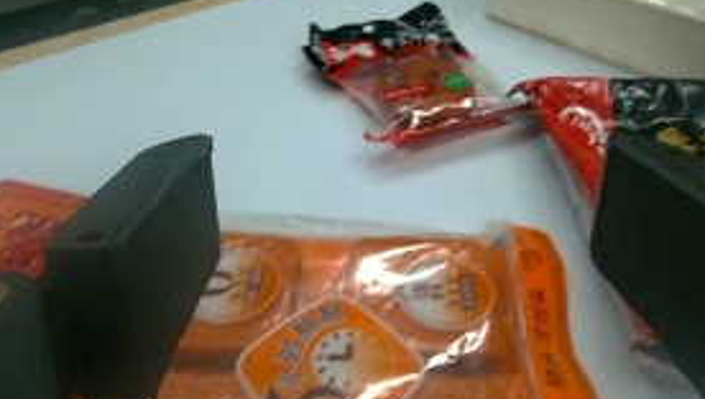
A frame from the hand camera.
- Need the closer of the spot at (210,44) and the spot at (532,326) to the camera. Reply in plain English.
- Looks like the spot at (532,326).
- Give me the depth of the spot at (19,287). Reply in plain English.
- It's 7.0 cm away.
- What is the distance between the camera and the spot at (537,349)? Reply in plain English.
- It's about 19.9 cm away.
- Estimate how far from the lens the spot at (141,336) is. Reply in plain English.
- I'd estimate 7.6 cm.
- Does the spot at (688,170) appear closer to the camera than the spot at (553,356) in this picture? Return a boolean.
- true
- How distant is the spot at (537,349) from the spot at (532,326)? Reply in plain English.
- Approximately 1.0 cm.
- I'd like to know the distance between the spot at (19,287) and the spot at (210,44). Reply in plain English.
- Straight line: 37.4 cm.
